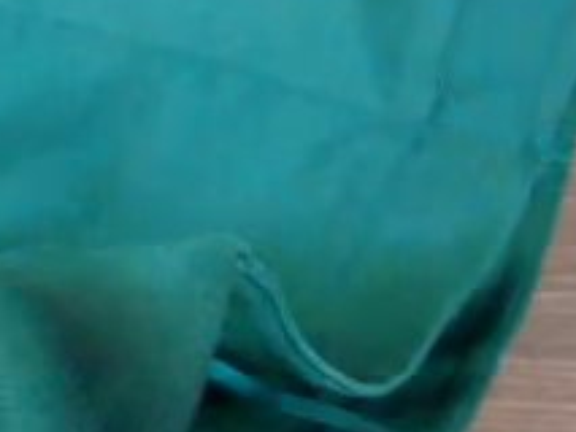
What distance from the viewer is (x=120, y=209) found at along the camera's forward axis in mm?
299

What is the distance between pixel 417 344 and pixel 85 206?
0.391 ft

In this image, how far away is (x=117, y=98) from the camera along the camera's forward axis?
0.303m

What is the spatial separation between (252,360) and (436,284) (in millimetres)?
60

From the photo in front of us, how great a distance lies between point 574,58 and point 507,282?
6.9cm

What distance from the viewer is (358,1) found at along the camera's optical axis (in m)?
0.294

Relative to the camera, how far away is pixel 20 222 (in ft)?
0.997

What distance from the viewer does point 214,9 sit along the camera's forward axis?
30.1cm

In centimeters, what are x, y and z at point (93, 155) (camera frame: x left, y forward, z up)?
(6.9, 30.3, 2.2)

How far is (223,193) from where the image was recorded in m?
0.293

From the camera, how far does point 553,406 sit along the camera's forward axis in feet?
0.921

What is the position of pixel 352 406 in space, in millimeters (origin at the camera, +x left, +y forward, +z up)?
(-18, 276, -58)

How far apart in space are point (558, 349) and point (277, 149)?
0.342ft

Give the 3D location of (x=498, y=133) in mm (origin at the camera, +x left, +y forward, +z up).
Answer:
(-61, 285, 24)

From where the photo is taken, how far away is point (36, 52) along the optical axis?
1.016 ft

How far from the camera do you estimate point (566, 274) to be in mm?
285
